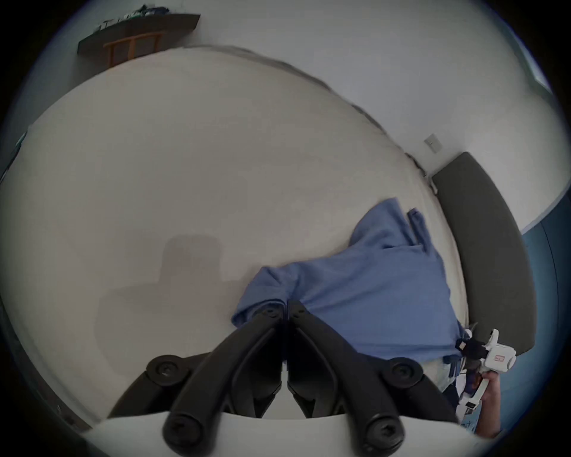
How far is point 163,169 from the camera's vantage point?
16.2 centimetres

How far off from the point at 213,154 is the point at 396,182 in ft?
1.768

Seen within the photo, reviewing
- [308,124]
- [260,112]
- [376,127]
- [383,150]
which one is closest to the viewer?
[260,112]

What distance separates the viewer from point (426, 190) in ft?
2.466

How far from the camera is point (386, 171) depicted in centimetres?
46.1

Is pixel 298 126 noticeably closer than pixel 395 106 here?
Yes

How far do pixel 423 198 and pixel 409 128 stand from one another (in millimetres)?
732

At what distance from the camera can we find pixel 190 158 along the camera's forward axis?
0.183m

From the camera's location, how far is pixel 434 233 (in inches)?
20.20

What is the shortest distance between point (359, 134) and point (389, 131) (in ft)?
2.599

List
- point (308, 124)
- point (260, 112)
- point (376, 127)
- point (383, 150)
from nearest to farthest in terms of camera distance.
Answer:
point (260, 112), point (308, 124), point (383, 150), point (376, 127)

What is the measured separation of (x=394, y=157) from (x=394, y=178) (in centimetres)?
24.8

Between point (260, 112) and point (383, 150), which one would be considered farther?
point (383, 150)

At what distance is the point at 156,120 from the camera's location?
18.0 cm

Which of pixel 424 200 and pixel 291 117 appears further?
pixel 424 200

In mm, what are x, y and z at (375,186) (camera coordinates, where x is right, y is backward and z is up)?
(216, -363, 103)

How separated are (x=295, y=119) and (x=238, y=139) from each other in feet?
0.595

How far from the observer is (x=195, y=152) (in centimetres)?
18.9

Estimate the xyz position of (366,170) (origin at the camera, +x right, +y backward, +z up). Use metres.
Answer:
(0.204, -0.379, 0.147)

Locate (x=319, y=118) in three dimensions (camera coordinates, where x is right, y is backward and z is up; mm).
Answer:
(96, -404, 312)

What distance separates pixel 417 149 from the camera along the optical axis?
985 millimetres

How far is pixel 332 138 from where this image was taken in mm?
371

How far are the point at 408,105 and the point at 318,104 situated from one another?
0.902 metres
